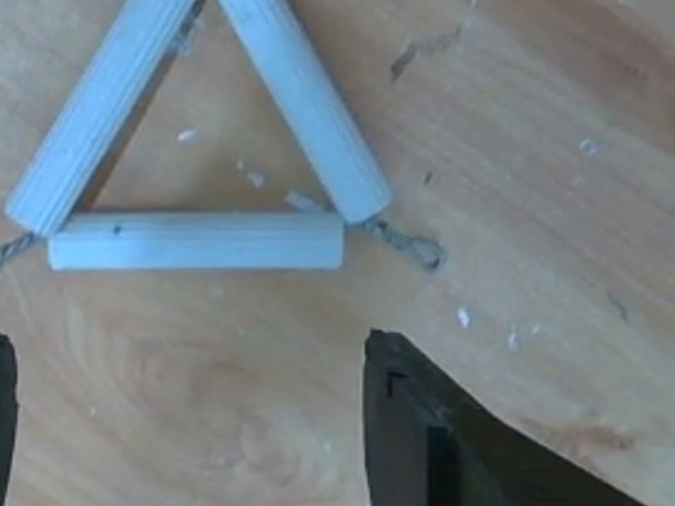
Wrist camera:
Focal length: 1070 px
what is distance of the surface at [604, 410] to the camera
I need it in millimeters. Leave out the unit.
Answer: 220
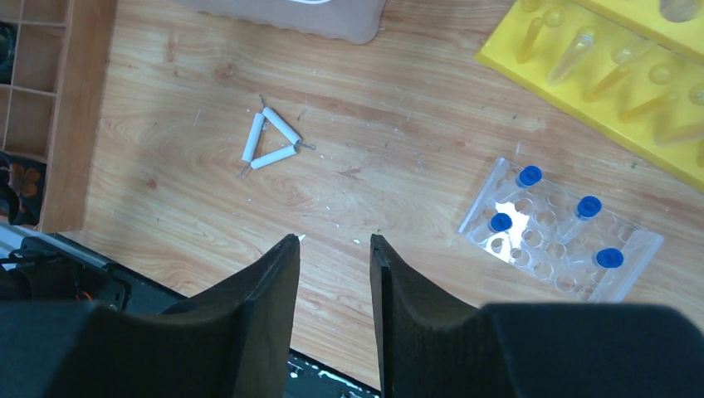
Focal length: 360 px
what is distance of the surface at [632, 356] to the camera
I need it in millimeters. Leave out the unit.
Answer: 31
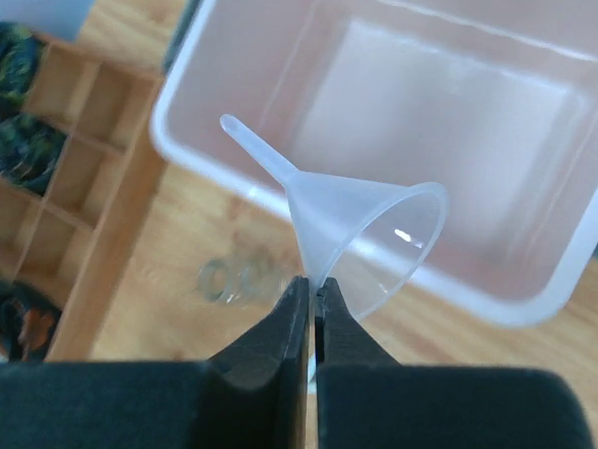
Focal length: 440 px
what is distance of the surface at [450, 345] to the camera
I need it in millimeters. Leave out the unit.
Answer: 357
